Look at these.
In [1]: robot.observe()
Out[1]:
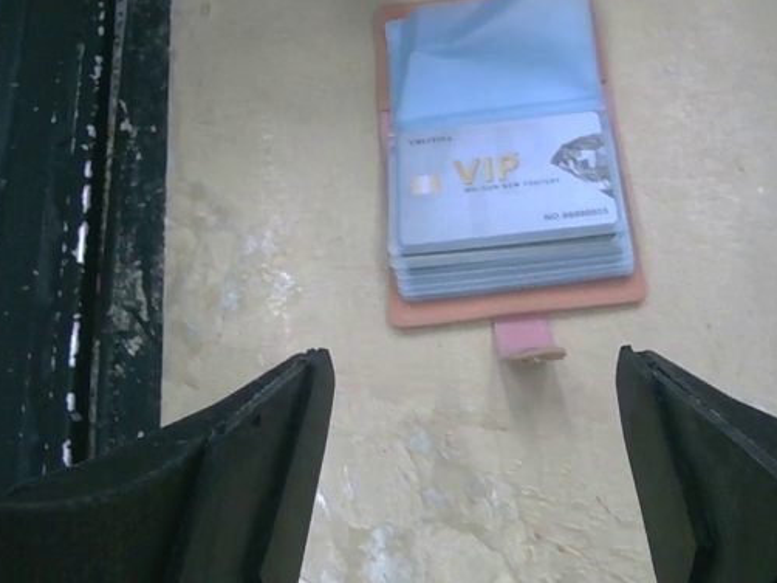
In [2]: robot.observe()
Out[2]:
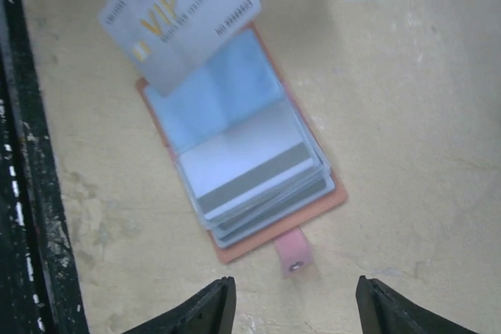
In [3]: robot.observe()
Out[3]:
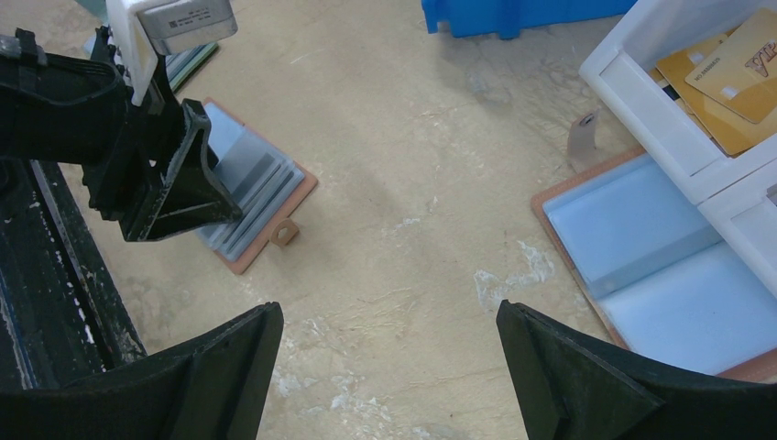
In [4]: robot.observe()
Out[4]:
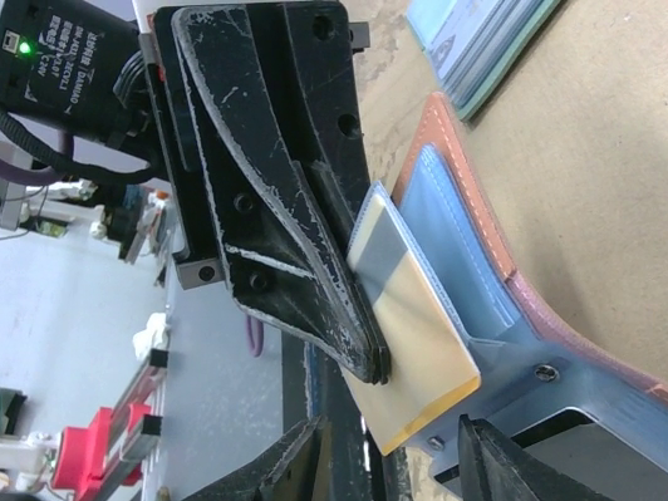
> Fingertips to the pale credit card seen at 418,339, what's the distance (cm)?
2.2 cm
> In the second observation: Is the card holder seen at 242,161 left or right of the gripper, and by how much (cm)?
left: 3.9 cm
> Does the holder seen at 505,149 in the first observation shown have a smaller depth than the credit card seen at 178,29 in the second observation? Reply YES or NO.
NO
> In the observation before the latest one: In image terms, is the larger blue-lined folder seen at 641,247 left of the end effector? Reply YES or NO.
NO
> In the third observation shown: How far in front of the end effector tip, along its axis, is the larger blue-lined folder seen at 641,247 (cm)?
8.1 cm
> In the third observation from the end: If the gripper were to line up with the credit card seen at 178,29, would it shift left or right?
left
